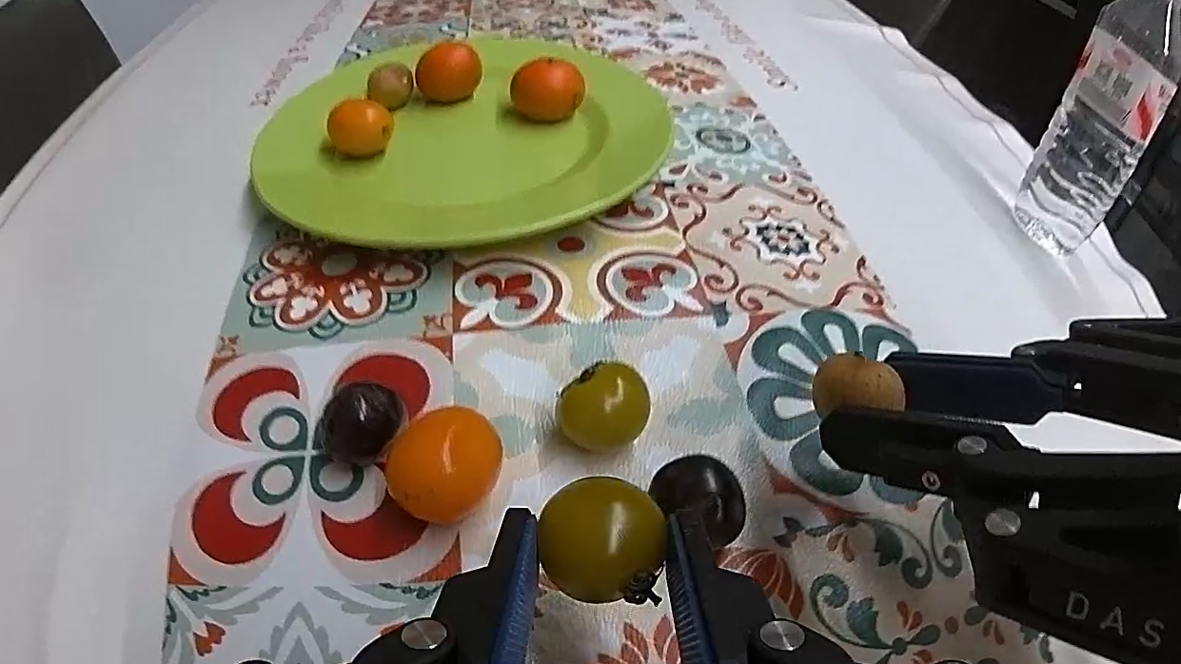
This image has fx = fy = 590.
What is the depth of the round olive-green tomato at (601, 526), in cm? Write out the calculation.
Actual size ≈ 2.6 cm
Edge pixels: (601, 477), (601, 602)
Size in the image = 602 - 477 = 125 px
Depth = focal length × actual size / size in the image = 590 × 2.6 / 125 = 12.3 cm
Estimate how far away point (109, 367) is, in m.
0.184
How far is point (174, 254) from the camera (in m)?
0.226
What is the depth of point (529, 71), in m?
0.279
